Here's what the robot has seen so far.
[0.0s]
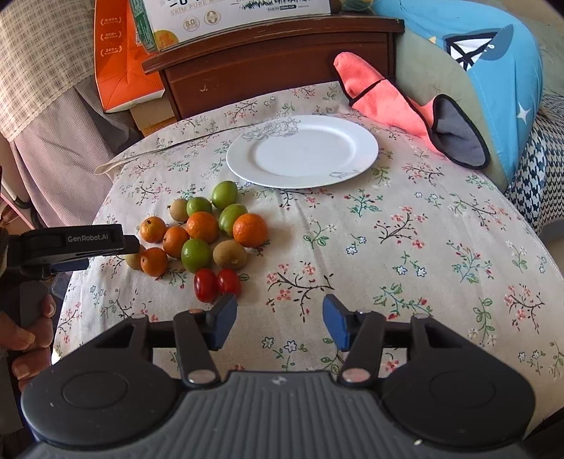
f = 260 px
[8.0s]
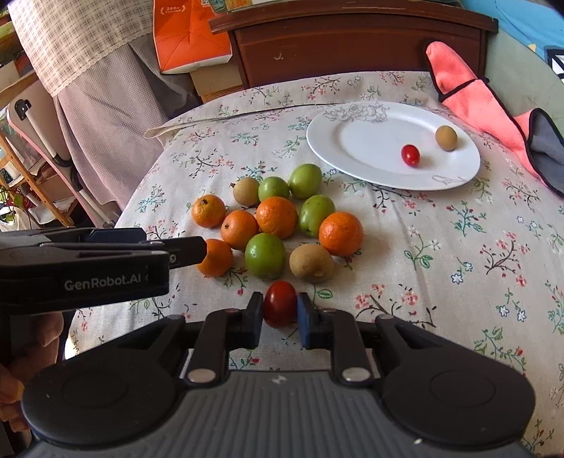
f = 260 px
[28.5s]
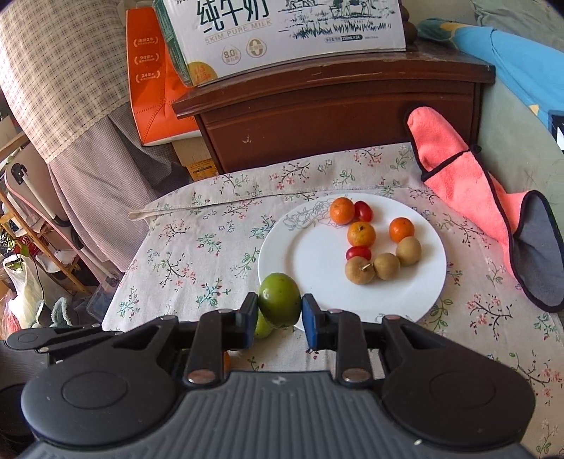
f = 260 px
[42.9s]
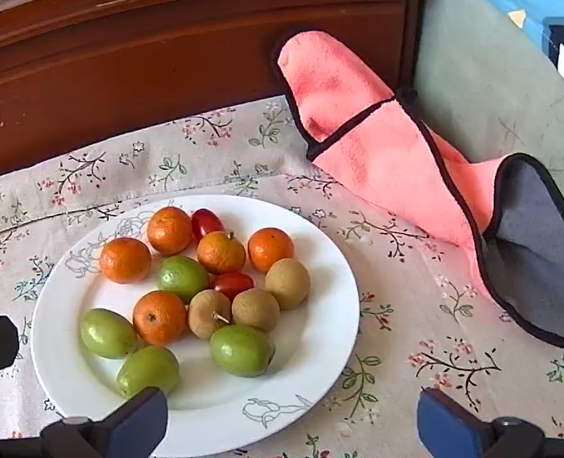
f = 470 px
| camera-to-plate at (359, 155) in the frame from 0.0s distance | 31 cm |
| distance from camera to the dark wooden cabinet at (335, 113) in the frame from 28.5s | 34 cm |
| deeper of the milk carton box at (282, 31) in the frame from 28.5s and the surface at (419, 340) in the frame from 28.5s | the milk carton box at (282, 31) in the frame from 28.5s |
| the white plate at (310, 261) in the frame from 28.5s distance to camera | 29 cm |
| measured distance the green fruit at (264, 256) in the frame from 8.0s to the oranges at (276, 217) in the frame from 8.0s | 3 cm |
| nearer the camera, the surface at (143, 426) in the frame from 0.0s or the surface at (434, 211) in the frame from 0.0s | the surface at (143, 426) in the frame from 0.0s |
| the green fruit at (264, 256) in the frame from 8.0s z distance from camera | 18 cm |
